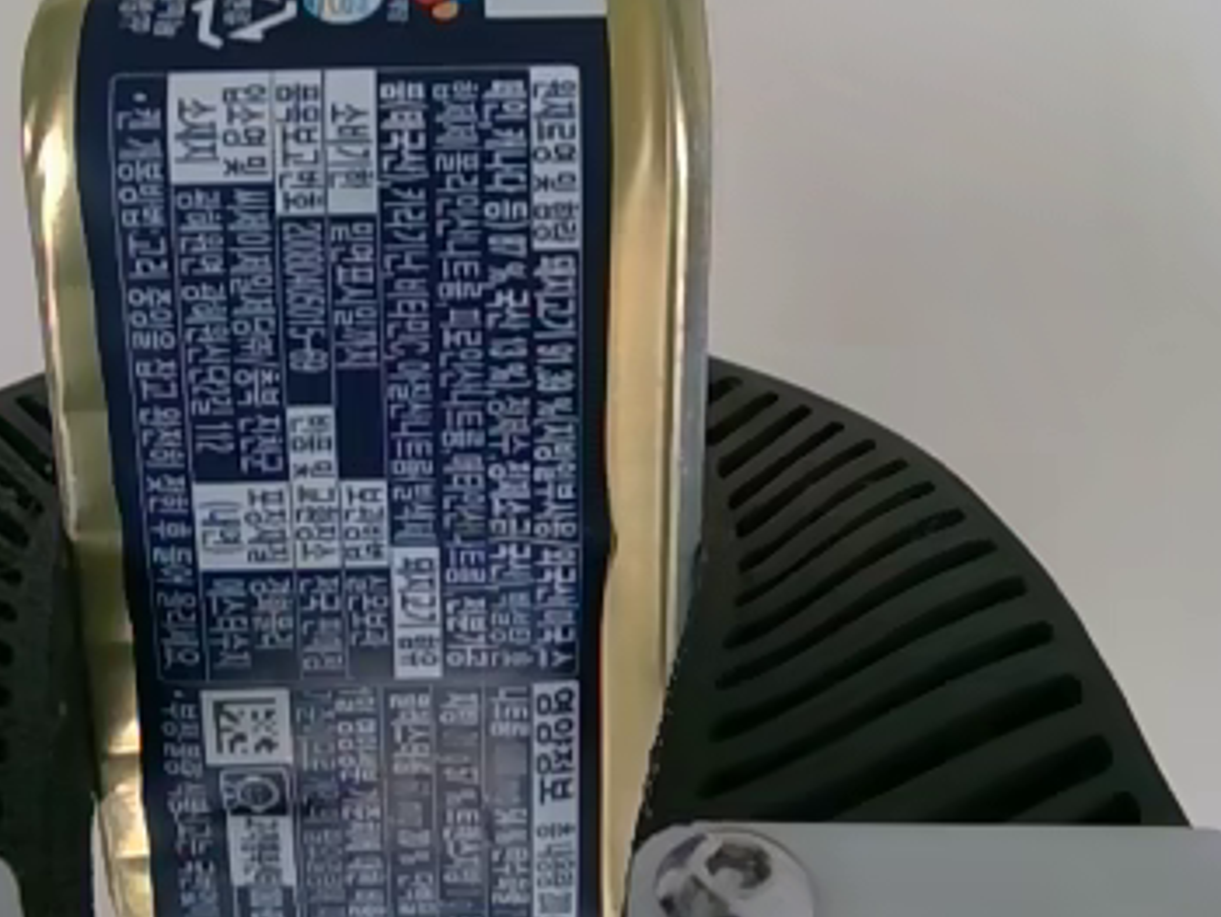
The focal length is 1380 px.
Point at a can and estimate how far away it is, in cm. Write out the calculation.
Location: (371, 217)
Opposite edges: (64, 500), (700, 450)
Apparent size = √((700 − 64)² + (500 − 450)²) = 638 px
Physical size ≈ 4.5 cm
Distance = focal length × physical size / apparent size = 1380 × 4.5 / 638 = 9.7 cm
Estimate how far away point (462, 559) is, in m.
0.097
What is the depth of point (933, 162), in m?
0.280
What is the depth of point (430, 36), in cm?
8.9
